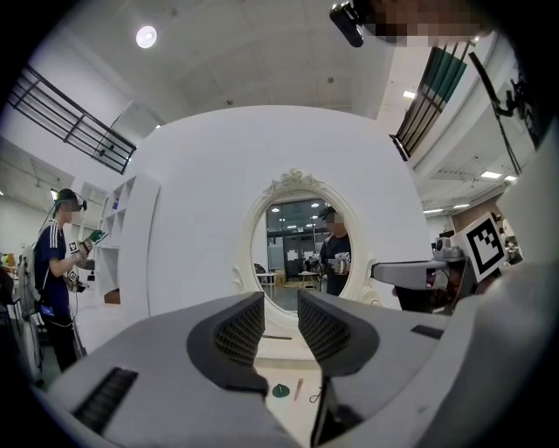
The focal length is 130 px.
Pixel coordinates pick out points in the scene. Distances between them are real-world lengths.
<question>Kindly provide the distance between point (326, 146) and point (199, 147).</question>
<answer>1.063 m</answer>
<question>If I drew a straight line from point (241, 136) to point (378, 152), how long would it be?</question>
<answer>0.948 m</answer>
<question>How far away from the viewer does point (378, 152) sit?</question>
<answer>0.610 m</answer>
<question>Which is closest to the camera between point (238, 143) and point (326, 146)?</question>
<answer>Point (326, 146)</answer>
